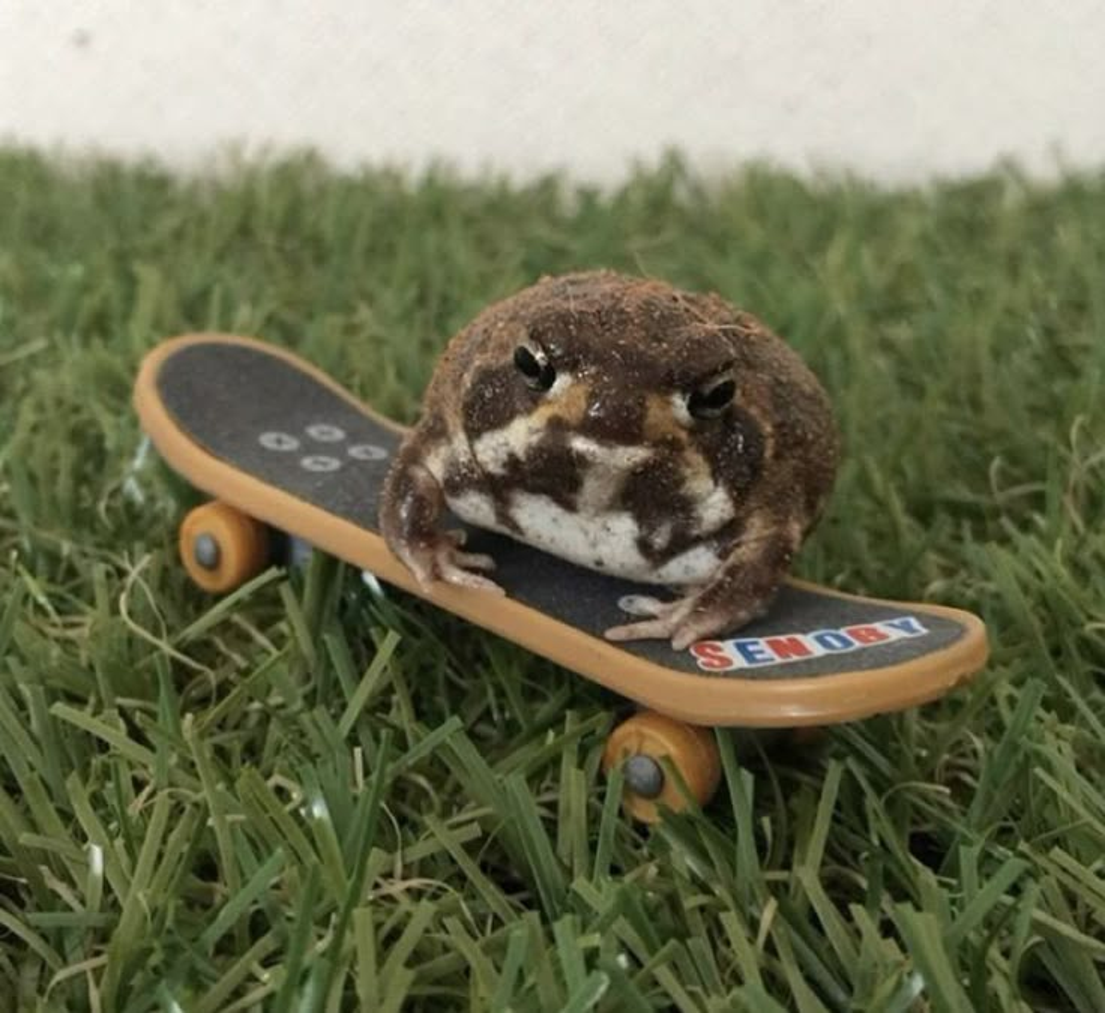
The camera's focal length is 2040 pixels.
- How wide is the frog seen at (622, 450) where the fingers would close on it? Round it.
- 4cm
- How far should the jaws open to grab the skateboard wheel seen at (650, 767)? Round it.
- 1cm
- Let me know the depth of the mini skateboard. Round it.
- 19cm
